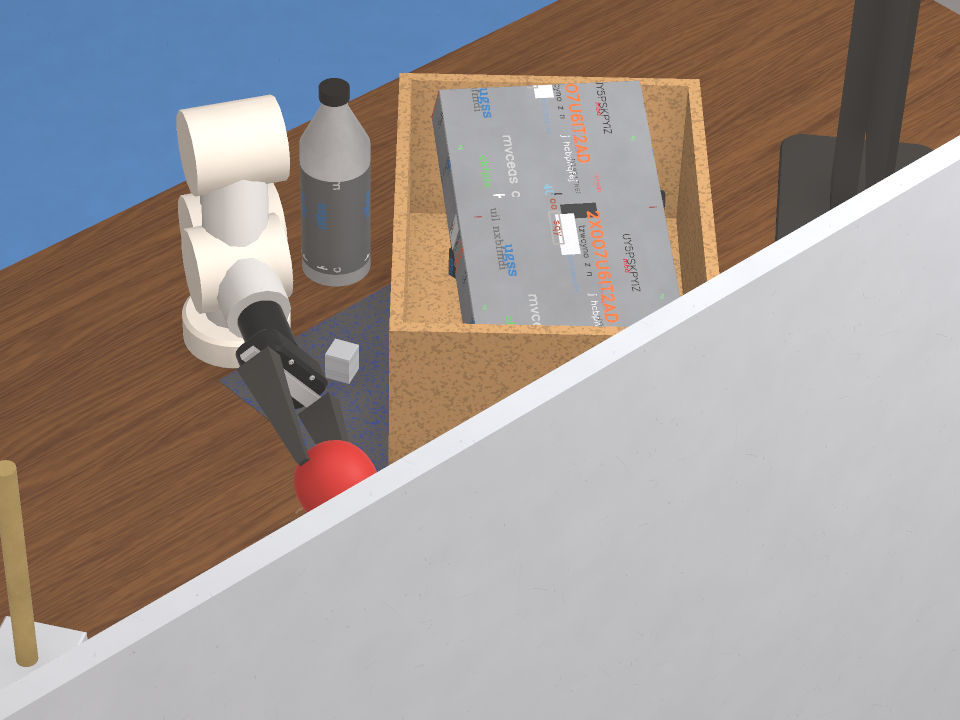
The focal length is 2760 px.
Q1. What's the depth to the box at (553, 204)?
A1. ~2.61 metres

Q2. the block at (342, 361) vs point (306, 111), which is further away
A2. point (306, 111)

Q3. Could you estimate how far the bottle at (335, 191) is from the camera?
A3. ~2.69 metres

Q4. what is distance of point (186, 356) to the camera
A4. ~2.68 metres

